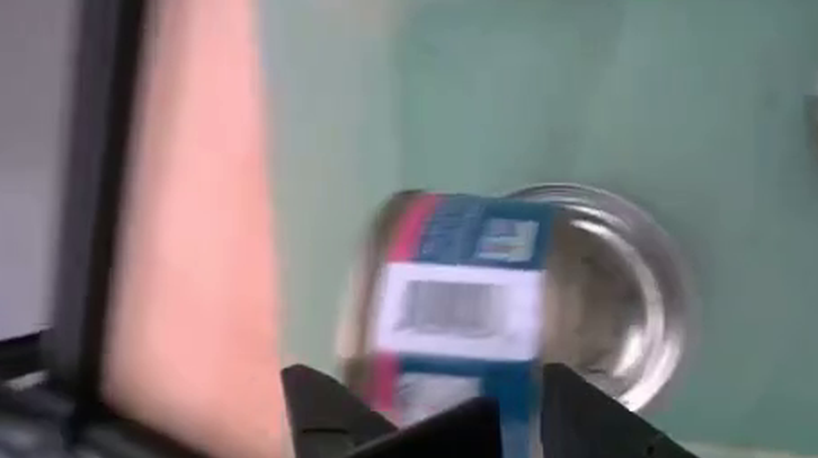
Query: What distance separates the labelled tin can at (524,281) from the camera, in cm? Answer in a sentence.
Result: The z-distance from the camera to the labelled tin can at (524,281) is 11cm.
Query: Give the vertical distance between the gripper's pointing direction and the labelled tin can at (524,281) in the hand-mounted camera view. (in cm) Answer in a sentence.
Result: In the gripper's frame, the labelled tin can at (524,281)'s up/down displacement from the approach line is 2cm up.
